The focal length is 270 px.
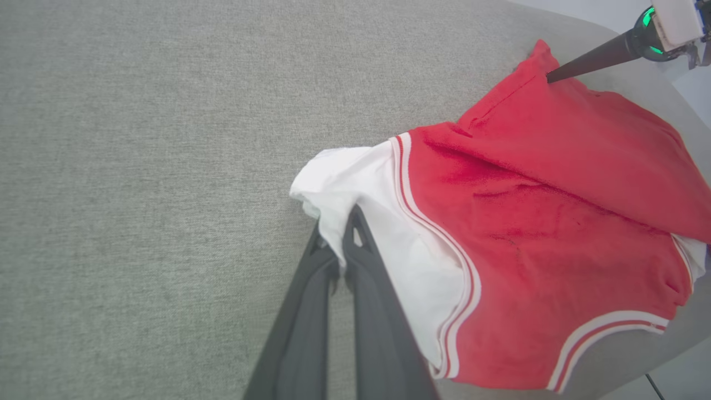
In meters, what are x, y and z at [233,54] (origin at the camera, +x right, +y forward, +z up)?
(-0.098, 0.217, 0.109)

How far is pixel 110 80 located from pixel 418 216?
0.234 meters

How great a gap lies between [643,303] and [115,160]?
416mm

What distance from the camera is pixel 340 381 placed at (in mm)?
146

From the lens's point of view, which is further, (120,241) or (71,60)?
(71,60)

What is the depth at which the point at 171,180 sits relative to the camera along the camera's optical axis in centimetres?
16.3

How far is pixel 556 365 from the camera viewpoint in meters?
0.181

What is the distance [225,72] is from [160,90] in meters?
0.047

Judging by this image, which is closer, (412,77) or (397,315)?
(397,315)

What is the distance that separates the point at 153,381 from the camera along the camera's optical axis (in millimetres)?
128

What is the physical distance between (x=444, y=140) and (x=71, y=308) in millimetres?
254

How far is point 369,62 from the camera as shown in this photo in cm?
24.7

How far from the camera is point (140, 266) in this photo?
14.3cm

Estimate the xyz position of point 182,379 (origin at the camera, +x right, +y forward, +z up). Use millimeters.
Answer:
(-87, 132, -95)

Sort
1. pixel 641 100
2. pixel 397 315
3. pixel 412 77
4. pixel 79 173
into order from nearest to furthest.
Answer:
pixel 397 315
pixel 79 173
pixel 412 77
pixel 641 100

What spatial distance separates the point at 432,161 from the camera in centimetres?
21.6

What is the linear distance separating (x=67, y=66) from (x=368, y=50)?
0.233 metres

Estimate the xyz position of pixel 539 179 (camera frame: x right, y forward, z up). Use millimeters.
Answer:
(158, 229, 9)

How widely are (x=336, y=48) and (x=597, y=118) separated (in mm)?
303

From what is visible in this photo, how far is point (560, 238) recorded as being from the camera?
22.0 centimetres

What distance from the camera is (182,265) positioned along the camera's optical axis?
0.148 meters

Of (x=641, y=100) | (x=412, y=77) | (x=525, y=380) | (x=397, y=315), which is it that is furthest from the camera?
(x=641, y=100)

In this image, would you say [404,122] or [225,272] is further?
[404,122]
